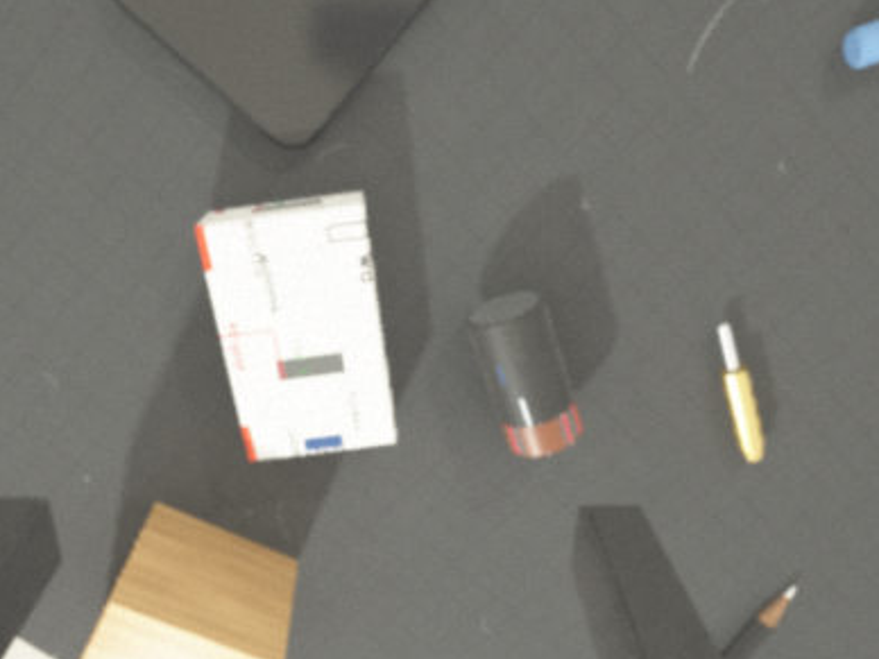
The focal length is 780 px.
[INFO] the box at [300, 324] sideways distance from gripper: 16mm to the left
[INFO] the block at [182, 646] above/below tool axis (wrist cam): 98mm down
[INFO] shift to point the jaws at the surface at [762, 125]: 128mm to the right; 49mm up
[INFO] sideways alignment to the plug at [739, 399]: 134mm to the right
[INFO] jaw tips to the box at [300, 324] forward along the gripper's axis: 114mm
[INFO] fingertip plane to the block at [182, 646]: 72mm
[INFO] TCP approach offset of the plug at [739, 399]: 132mm
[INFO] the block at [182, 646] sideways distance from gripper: 54mm to the left
